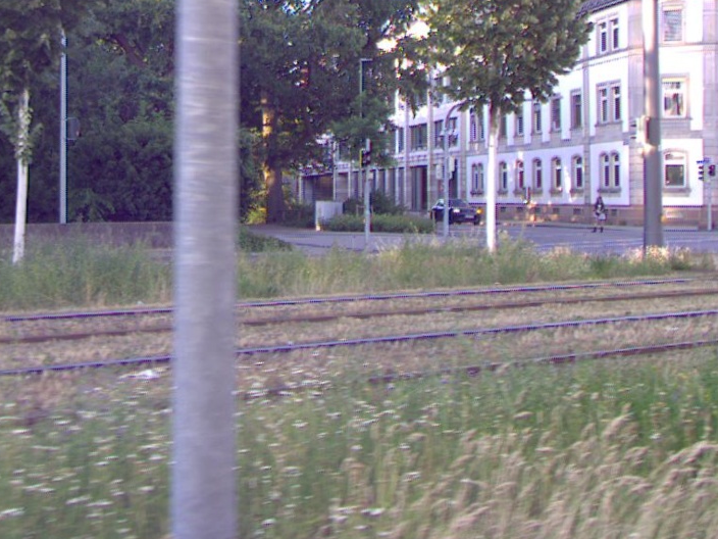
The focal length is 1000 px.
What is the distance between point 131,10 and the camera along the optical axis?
47296 mm

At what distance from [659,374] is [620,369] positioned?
0.97ft

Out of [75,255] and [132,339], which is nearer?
[132,339]

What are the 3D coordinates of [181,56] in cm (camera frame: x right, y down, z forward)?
(-46, -54, 258)

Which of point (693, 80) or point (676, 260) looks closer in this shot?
point (676, 260)

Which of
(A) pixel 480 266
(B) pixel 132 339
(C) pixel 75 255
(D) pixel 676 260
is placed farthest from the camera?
(D) pixel 676 260

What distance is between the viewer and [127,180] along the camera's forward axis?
92.1ft

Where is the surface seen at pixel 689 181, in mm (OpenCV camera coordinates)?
(17083, -4641, 57477)

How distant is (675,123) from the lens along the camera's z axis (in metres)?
57.4

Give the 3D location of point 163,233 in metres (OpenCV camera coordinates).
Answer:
(-0.50, -0.09, 2.55)

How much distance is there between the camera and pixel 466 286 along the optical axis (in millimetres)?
14158

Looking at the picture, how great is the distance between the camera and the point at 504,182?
241 ft

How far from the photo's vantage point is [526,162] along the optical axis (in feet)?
230

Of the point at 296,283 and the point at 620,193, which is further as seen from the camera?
the point at 620,193

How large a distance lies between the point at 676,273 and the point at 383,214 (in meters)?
28.5

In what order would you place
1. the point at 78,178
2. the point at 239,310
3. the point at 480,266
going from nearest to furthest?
the point at 239,310 < the point at 480,266 < the point at 78,178

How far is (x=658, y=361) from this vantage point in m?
7.35

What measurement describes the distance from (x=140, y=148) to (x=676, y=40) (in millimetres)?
37681

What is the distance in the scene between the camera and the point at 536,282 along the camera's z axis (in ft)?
49.8

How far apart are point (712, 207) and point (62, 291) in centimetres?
5071

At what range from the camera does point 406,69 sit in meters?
61.3

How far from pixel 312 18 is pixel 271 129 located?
11520mm

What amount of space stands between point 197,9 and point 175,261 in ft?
2.10
